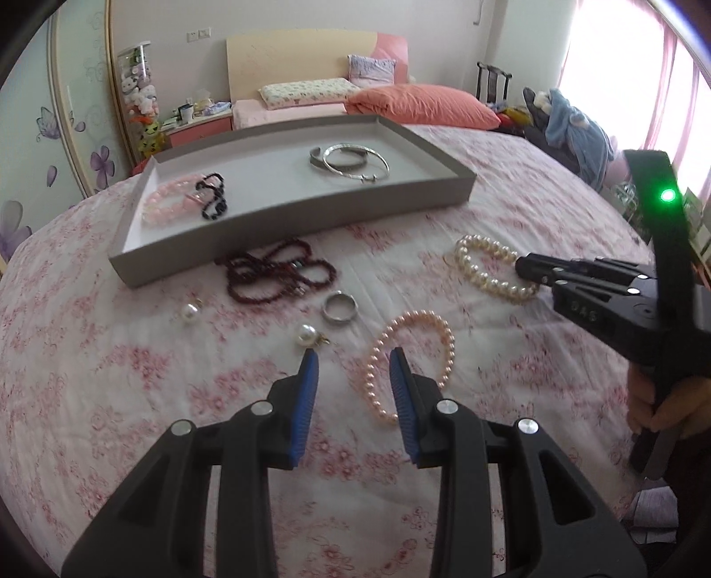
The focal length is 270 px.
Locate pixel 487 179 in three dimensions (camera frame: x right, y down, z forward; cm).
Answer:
(17.4, -14.4, 30.5)

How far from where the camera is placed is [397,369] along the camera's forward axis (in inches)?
4.10

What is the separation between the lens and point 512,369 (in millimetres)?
146

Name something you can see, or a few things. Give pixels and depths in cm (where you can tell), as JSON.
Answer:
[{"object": "small pink pearl bracelet", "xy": [413, 360]}, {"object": "white pearl bracelet", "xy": [489, 271]}, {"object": "grey tray", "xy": [310, 224], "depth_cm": 19.8}, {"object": "black bead bracelet", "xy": [212, 202]}, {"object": "dark red bead strand", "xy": [276, 276]}, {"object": "pink bead bracelet", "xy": [166, 205]}]

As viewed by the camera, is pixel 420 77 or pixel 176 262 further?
pixel 420 77

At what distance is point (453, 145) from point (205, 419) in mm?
460

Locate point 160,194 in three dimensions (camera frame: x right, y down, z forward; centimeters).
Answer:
(-21.0, -10.4, 22.8)

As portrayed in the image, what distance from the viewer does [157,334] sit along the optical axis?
0.142 m

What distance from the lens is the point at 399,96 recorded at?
3.260ft

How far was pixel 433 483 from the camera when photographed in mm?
105

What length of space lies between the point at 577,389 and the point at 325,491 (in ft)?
0.576

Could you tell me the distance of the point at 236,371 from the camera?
0.443ft

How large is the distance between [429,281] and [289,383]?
0.127m

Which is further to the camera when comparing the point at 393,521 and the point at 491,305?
the point at 491,305

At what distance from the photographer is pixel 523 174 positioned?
1.138 ft

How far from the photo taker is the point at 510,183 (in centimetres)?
31.1

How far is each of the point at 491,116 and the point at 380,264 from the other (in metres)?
1.456
